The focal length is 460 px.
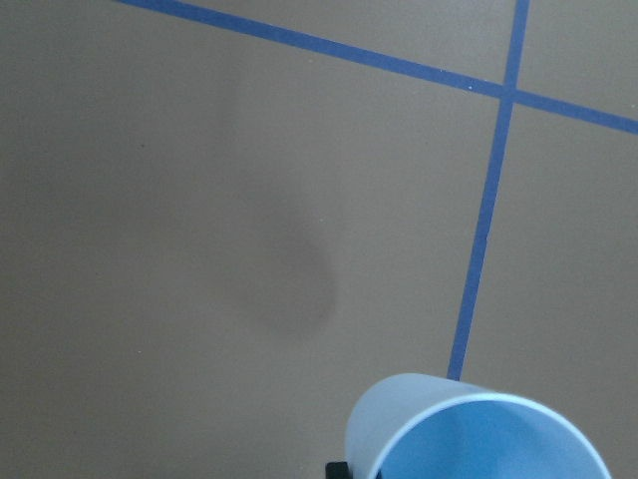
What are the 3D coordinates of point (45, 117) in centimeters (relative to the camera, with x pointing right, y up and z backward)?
(-17.0, 7.7, -28.6)

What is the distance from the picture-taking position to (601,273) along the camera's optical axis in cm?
33.8

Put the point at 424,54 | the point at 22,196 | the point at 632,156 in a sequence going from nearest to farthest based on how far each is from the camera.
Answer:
the point at 22,196, the point at 424,54, the point at 632,156

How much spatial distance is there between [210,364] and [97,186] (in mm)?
134

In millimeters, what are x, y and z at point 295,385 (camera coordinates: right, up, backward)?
(-16, -96, -308)

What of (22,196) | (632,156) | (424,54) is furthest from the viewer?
(632,156)

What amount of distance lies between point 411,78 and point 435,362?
0.645 ft

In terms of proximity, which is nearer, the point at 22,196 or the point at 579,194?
the point at 22,196

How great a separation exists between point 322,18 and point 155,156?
144 mm

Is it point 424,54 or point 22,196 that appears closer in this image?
point 22,196

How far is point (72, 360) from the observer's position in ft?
0.948

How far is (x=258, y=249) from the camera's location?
0.304 metres

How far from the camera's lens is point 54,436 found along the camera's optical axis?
287mm

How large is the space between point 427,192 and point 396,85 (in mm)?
76

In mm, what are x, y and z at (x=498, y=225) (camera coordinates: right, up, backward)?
(127, 12, -327)

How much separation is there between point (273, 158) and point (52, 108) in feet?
0.459

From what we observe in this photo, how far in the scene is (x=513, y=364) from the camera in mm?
329

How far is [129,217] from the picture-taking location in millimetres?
293

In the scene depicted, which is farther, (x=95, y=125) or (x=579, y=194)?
(x=579, y=194)

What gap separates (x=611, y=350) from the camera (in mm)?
340

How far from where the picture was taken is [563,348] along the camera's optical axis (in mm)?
334

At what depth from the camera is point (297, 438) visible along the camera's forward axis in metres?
0.308

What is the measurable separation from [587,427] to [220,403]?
265mm
